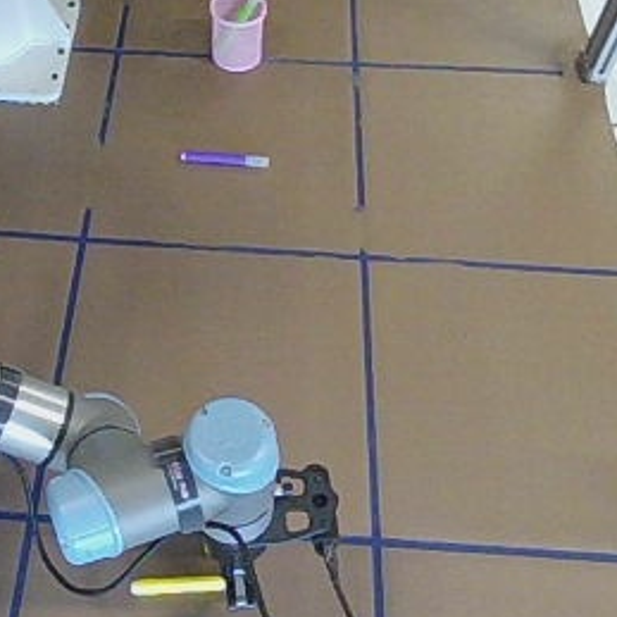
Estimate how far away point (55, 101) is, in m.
1.41
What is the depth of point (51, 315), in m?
1.18
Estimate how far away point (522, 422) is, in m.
1.09
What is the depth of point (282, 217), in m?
1.28
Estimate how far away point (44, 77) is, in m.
1.42
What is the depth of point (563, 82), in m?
1.44
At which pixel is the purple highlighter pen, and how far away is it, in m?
(248, 160), 1.338 m
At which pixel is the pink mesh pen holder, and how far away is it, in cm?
(239, 48), 143.9 cm
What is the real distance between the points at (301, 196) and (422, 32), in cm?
43.4
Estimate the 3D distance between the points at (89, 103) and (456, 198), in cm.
58.9
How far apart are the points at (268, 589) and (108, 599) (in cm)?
17.7
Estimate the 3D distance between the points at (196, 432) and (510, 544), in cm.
49.6
